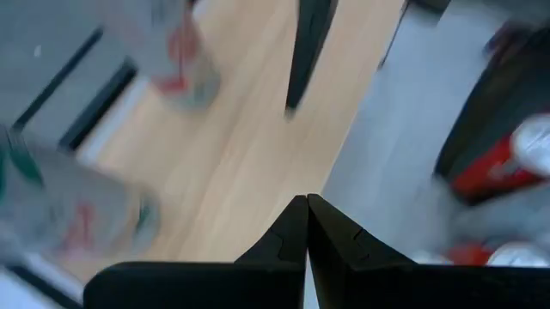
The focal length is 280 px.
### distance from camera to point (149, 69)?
195 mm

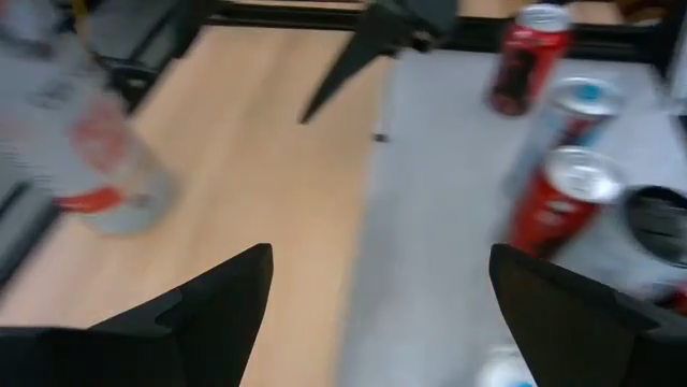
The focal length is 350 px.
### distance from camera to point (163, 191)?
220 mm

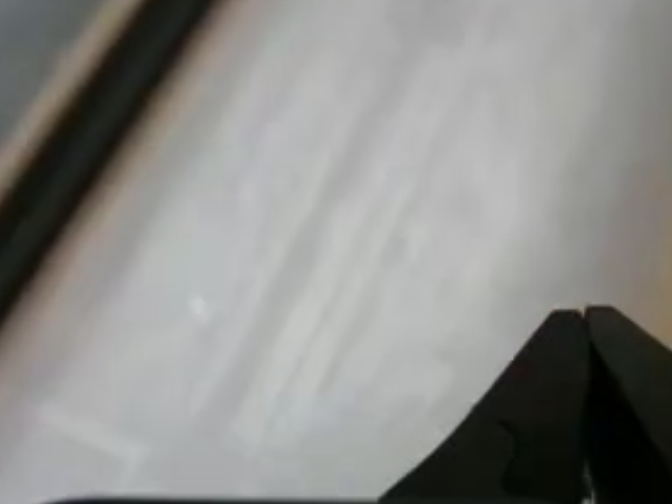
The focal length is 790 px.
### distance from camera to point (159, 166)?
315 mm

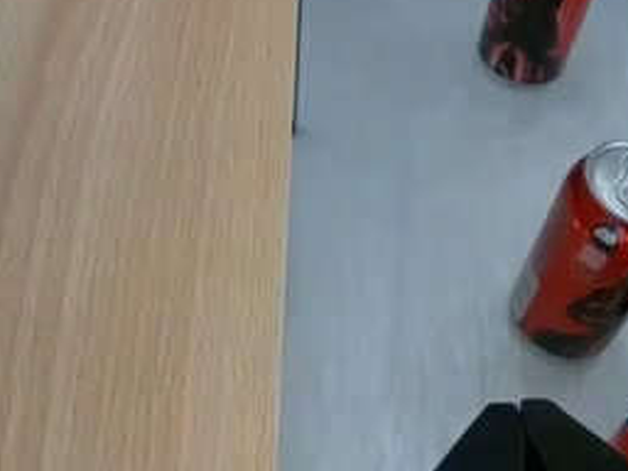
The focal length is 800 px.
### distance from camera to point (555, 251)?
380 mm

